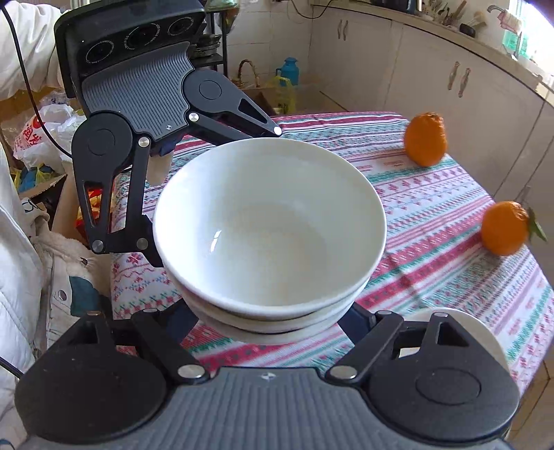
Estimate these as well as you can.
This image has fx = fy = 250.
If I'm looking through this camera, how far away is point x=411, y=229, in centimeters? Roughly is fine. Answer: Roughly 29 cm.
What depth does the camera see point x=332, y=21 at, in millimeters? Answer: About 1182 mm from the camera.
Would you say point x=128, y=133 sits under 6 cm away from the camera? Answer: no
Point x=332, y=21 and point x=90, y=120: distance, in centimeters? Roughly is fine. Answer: Approximately 176 cm.
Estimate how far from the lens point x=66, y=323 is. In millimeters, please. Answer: About 254 mm from the camera.
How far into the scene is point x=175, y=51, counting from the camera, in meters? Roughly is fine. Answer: Estimated at 0.13 m.
